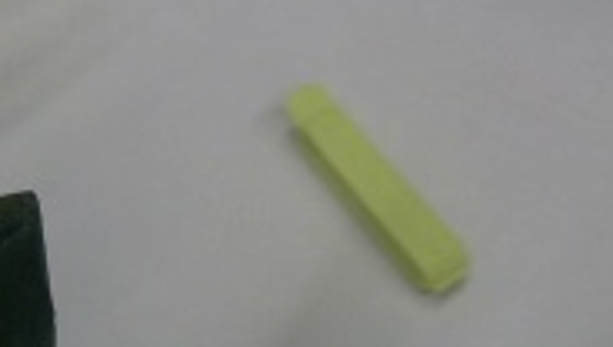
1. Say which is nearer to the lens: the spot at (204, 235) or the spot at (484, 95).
The spot at (204, 235).
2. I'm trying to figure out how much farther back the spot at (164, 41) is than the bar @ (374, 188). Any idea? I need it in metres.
~0.038 m.
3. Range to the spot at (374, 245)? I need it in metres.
~0.188 m.
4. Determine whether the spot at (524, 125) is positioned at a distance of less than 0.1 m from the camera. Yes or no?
No.
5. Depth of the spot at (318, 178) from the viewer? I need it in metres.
~0.199 m.
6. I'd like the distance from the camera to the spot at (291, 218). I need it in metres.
~0.191 m.
